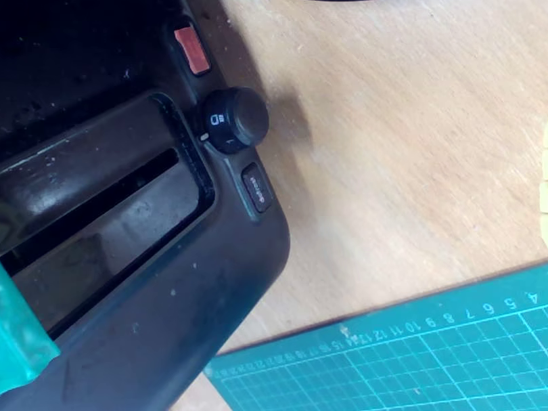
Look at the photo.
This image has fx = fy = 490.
Width-wise, the round black dial seen at [234, 120] comes in at 4.1 cm.
Relative to the camera, the dark oblong button seen at [256, 189] sits at a depth of 31.5 cm.
The small red button seen at [191, 49] is at a depth of 29.4 cm.
